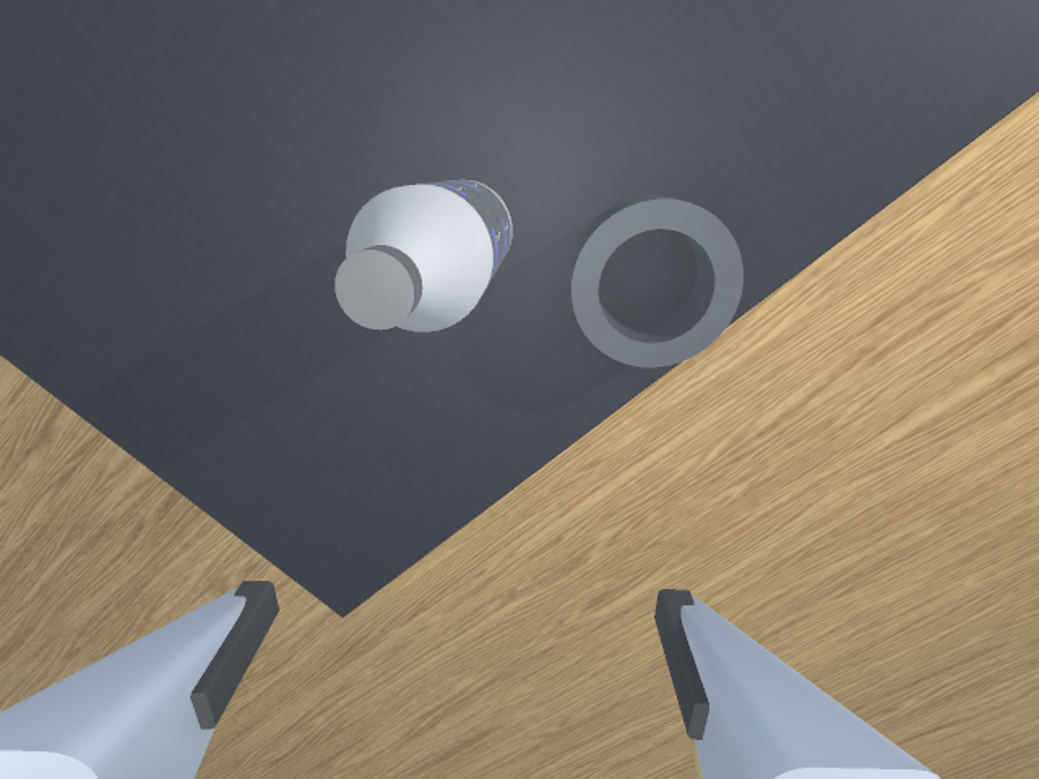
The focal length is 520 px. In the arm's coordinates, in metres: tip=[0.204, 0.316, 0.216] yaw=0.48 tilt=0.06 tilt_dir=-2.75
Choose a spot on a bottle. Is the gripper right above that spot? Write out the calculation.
Bottle: pixel (434, 247)
Where the gripper would land: (531, 291)
Error right in the image ≈ -0.034 m
Error up in the image ≈ 0.055 m
Image right, in the arm's axes = (cos(yaw), sin(yaw)) = (cos(0.48), sin(0.48)) = (0.887, 0.462)
Image up, in the arm's axes = (-sin(yaw), cos(yaw)) = (-0.462, 0.887)
Move = error right · image right + error up · image up = -0.034 · (0.887, 0.462) + 0.055 · (-0.462, 0.887) = (-0.056, 0.033) m
Goal = tip + move = (0.204, 0.316) + (-0.056, 0.033) = (0.148, 0.349) m
Length of the move = √((-0.056)² + 0.033²) = 0.065 m
Lined up (within 0.02 m)? 0.065 ≥ 0.02, so no
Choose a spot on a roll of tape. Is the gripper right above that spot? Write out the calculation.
Roll of tape: pixel (692, 315)
Where the gripper would land: (531, 291)
Error right in the image ≈ 0.116 m
Error up in the image ≈ -0.006 m
Image right, in the arm's axes = (cos(yaw), sin(yaw)) = (cos(0.48), sin(0.48)) = (0.887, 0.462)
Image up, in the arm's axes = (-sin(yaw), cos(yaw)) = (-0.462, 0.887)
Move = error right · image right + error up · image up = 0.116 · (0.887, 0.462) + (-0.006) · (-0.462, 0.887) = (0.106, 0.048) m
Goal = tip + move = (0.204, 0.316) + (0.106, 0.048) = (0.310, 0.364) m
Length of the move = √(0.106² + 0.048²) = 0.116 m
Lined up (within 0.02 m)? 0.116 ≥ 0.02, so no
